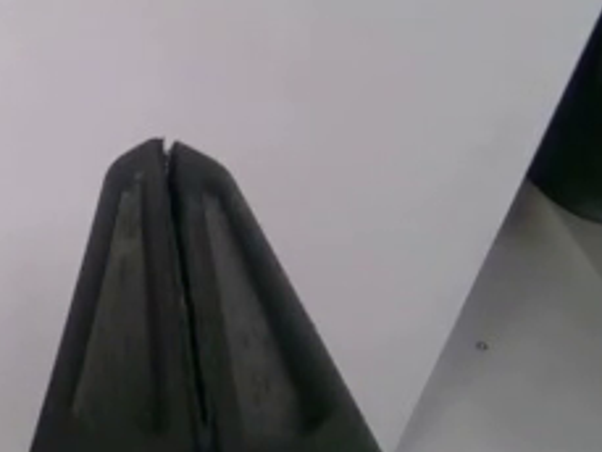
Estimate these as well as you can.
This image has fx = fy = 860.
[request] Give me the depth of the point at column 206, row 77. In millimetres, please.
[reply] 305 mm or so.
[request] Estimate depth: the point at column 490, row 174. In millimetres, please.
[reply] The depth is 385 mm.
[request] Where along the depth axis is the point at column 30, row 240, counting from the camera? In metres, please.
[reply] I'd estimate 0.330 m.
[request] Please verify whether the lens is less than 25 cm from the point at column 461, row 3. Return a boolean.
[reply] False
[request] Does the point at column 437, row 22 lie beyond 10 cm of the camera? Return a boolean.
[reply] True
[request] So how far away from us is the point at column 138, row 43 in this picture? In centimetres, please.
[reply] I'd estimate 28.6 cm.
